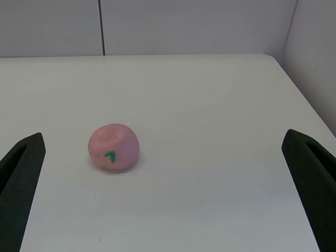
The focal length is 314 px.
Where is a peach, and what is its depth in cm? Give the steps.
Position in the image: (113, 148)
Endpoints: (87, 148), (139, 148)
Span in pixels = 139 - 87 = 52 px
Real span ≈ 6.0 cm
Depth = focal length * real span / span in pixels = 314 * 6.0 / 52 = 36.2 cm
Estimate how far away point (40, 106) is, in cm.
49.7
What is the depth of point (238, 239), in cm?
28.7
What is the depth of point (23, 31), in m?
0.628
